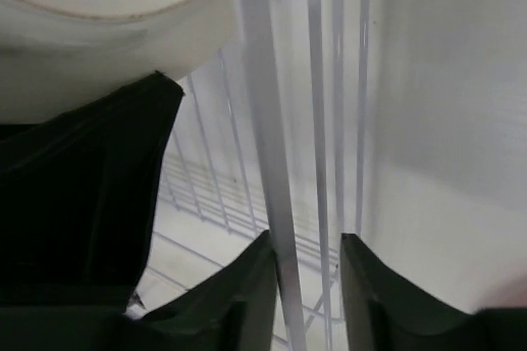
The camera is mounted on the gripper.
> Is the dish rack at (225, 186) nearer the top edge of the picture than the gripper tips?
yes
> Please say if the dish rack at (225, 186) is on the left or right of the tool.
left
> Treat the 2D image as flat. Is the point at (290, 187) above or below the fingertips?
above
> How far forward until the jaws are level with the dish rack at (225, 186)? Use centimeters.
12.9
